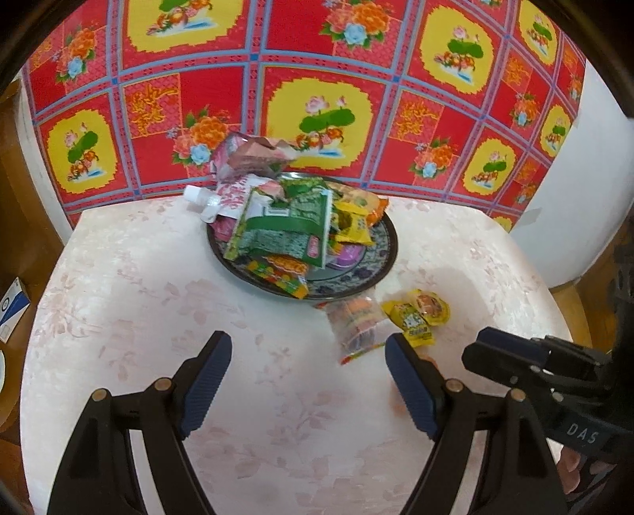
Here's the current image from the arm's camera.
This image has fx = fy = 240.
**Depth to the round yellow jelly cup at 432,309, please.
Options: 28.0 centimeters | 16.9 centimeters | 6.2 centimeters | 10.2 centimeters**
16.9 centimeters

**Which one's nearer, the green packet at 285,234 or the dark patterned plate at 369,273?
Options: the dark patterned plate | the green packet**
the green packet

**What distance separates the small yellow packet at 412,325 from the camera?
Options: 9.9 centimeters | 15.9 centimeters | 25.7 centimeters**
15.9 centimeters

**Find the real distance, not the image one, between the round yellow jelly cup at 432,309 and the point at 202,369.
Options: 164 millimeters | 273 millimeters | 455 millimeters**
164 millimeters

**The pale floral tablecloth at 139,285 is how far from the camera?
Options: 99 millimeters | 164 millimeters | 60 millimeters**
164 millimeters

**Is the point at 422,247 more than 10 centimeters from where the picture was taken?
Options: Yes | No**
Yes

